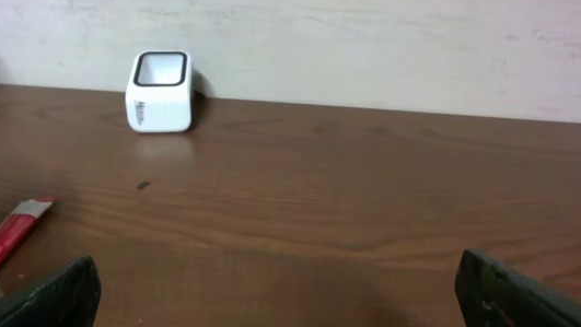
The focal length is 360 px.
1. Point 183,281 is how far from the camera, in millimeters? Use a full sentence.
The z-distance from the camera to point 183,281 is 288 mm.
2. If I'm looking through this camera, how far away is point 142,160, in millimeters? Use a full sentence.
From the viewpoint of this photo, point 142,160 is 435 mm away.
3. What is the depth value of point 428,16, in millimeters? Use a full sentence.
The camera's distance to point 428,16 comes out to 520 mm.
